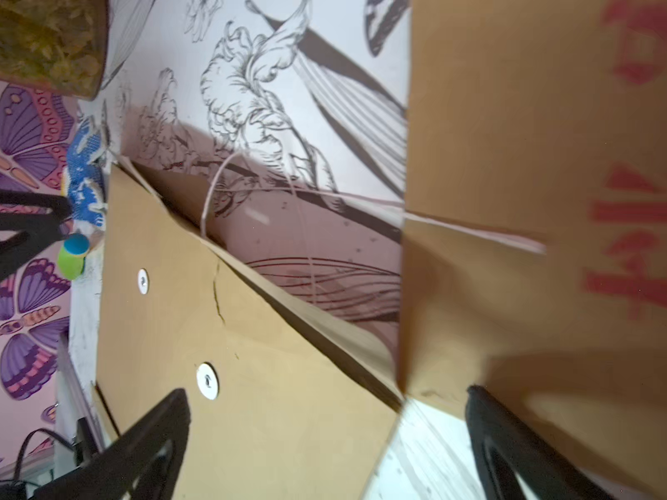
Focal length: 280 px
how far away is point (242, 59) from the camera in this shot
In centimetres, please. 17.8 cm
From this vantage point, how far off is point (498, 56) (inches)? 3.8 in
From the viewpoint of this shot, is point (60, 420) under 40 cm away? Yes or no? No
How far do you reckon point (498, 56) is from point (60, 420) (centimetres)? 88.8 cm
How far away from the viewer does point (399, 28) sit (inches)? 4.6 in
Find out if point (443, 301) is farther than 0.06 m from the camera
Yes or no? Yes
